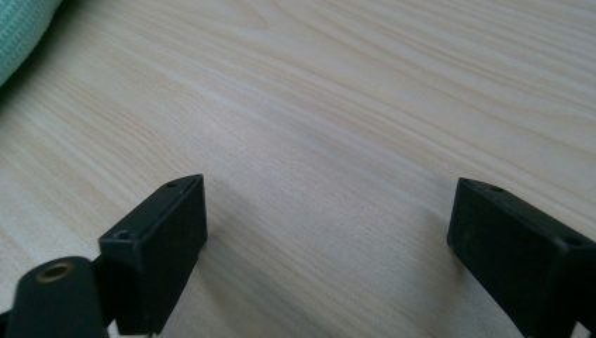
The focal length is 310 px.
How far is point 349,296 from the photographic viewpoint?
95 mm

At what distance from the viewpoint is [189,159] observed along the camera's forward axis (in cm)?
11.6

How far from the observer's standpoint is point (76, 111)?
0.126 m

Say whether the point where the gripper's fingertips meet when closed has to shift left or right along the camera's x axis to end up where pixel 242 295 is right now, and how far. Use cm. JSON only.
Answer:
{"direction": "left", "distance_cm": 2.6}

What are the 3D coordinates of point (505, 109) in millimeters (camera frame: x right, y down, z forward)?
(88, -25, 128)

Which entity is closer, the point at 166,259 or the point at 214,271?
the point at 166,259

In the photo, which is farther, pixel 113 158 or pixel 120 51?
pixel 120 51

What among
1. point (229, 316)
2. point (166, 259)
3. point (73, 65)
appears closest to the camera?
point (166, 259)

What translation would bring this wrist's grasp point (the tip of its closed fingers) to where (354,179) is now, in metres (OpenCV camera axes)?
(0.012, -0.003, 0.001)

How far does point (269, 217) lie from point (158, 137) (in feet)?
0.184

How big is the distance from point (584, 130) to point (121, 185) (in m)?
0.182

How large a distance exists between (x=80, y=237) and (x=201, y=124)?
0.189 ft

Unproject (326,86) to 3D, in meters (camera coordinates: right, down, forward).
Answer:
(0.013, -0.036, 0.133)

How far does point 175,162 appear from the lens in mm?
116

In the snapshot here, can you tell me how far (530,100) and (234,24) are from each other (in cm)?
14.0

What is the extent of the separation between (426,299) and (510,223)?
0.039 meters

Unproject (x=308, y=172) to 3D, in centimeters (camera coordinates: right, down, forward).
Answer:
(0.4, 0.1, 11.4)

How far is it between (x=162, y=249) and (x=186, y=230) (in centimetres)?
1.1

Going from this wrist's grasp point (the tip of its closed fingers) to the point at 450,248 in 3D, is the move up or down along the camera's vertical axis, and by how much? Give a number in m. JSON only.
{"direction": "down", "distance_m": 0.020}

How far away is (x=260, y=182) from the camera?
0.112 meters

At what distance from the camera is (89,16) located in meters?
0.153

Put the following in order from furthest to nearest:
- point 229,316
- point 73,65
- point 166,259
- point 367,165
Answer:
point 73,65 → point 367,165 → point 229,316 → point 166,259

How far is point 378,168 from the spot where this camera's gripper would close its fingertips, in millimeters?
23

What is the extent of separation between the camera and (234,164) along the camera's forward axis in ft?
0.380

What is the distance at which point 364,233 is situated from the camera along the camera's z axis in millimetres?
104

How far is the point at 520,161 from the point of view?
117mm

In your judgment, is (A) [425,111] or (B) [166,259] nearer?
(B) [166,259]
